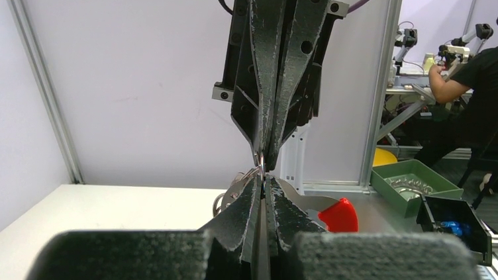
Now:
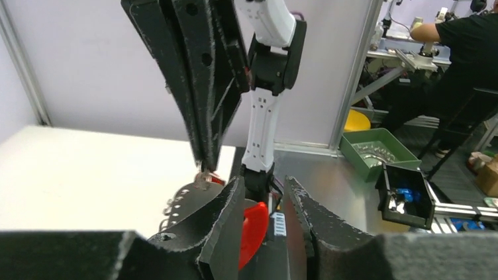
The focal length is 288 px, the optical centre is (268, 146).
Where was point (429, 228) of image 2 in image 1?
[489, 264]
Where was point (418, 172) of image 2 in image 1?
[463, 201]
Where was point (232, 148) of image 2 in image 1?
hidden
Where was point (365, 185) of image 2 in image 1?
[405, 221]
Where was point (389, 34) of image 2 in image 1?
[402, 71]
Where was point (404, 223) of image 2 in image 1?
hidden
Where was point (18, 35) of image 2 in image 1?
[58, 101]
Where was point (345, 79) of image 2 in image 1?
[368, 112]
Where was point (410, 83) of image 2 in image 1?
[432, 116]
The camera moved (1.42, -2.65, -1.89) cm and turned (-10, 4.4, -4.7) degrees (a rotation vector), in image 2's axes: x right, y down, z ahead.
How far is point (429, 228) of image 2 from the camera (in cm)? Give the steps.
Match in image 1: (489, 264)
Lens distortion: small
Corrected for the turn = (489, 264) rotated by (10, -4.4, 4.7) degrees = (438, 219)
Parallax in x = 438 − 429 = 9 px, too small to triangulate
Estimated depth ≈ 72.7 cm
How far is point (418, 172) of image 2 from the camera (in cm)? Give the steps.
Match in image 1: (463, 201)
Lens distortion: small
Corrected for the turn = (463, 201) rotated by (10, -4.4, 4.7) degrees = (426, 163)
Parallax in y = 163 − 172 = -9 px, too small to triangulate
Estimated depth ≈ 83.3 cm
